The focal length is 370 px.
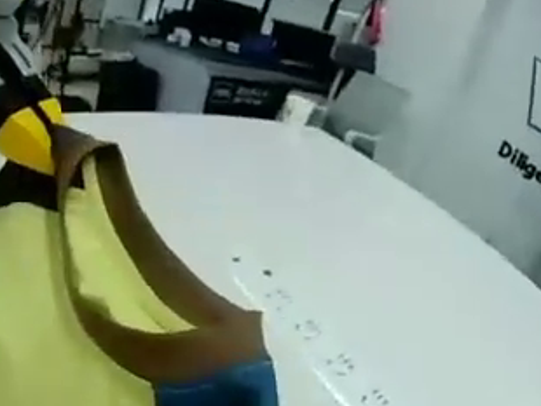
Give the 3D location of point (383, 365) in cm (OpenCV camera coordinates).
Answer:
(10.0, 13.6, 28.7)

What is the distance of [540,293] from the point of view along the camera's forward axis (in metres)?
0.597

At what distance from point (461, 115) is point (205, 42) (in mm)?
1887

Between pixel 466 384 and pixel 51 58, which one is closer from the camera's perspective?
pixel 466 384

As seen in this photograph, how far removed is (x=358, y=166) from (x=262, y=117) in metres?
1.690

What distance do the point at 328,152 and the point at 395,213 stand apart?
0.264 metres

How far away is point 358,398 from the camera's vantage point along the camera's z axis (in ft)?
0.813

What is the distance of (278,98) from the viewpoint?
241.4cm

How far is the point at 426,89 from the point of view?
214.8 cm

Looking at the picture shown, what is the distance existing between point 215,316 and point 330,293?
9.25 inches

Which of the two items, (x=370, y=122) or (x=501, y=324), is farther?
(x=370, y=122)

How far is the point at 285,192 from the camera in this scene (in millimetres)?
546

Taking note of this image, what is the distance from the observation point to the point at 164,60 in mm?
2346

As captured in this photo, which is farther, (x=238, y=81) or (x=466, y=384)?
(x=238, y=81)

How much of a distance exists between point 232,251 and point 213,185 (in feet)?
0.491

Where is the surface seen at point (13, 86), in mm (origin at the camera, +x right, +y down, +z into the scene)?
(-157, -83, 184)

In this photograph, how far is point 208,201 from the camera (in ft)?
1.468

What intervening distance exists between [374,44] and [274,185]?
2.212 m

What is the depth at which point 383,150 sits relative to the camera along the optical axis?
7.826 feet

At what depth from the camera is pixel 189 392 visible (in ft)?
0.399

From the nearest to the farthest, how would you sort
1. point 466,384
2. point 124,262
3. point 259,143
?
point 124,262, point 466,384, point 259,143

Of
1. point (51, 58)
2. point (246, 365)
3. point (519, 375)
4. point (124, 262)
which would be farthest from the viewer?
point (51, 58)

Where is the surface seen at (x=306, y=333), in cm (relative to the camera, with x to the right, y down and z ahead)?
(3.1, 10.9, 29.5)
